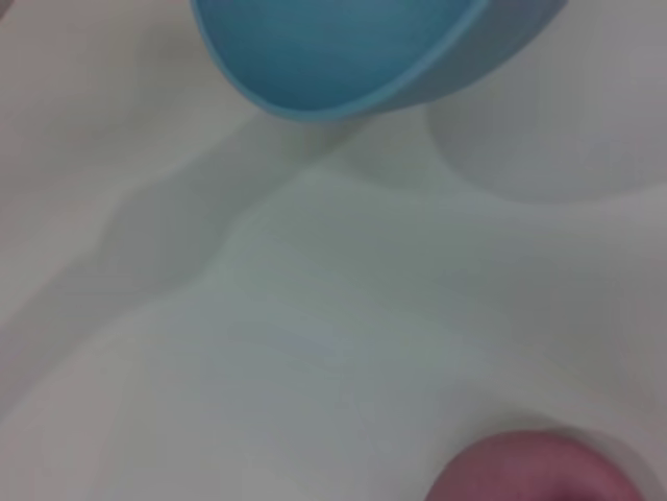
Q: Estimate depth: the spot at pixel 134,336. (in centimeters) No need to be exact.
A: Approx. 33 centimeters.
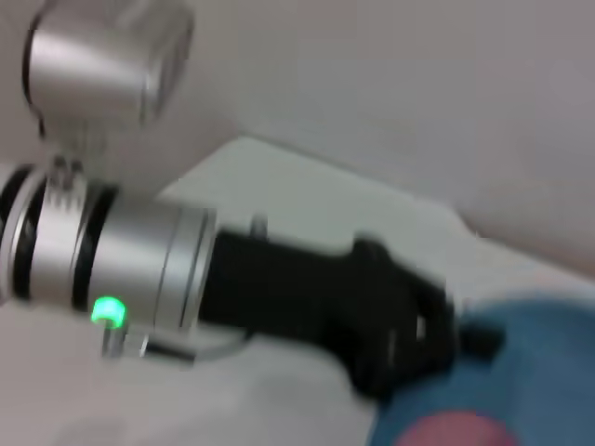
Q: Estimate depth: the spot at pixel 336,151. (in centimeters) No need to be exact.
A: Approx. 65 centimeters.
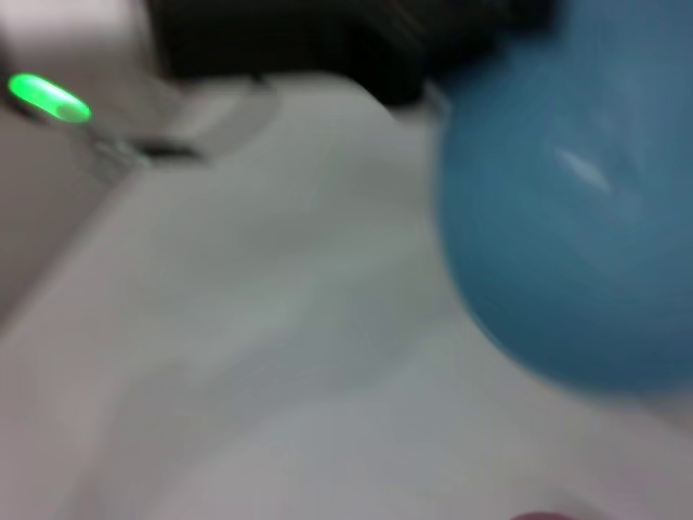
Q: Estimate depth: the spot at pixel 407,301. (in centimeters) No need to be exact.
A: Approx. 37 centimeters.
